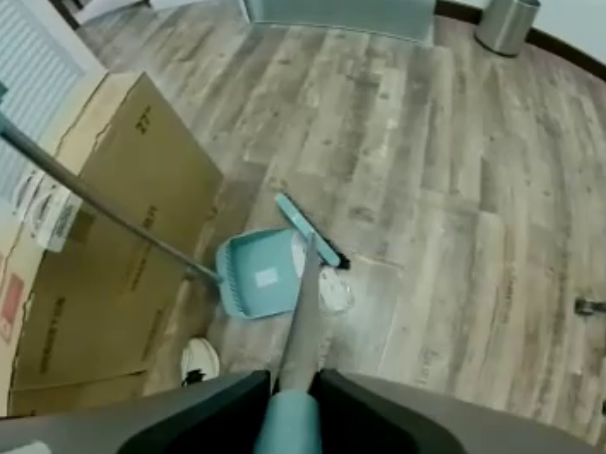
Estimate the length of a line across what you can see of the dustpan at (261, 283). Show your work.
Physical size ~ 24.0 cm
Edge pixels: (258, 232), (264, 315)
Size in the image = sqrt((264 - 258)**2 + (315 - 232)**2) = 83 px
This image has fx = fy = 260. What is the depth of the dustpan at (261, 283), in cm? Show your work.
Depth = focal length * physical size / size in the image = 260 * 24.0 / 83 = 75.2 cm
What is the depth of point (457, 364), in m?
0.593
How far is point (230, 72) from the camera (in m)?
1.005
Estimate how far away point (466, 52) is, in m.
0.883
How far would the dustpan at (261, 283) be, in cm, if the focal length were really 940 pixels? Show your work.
Depth = focal length * physical size / size in the image = 940 * 24.0 / 83 = 271.8 cm
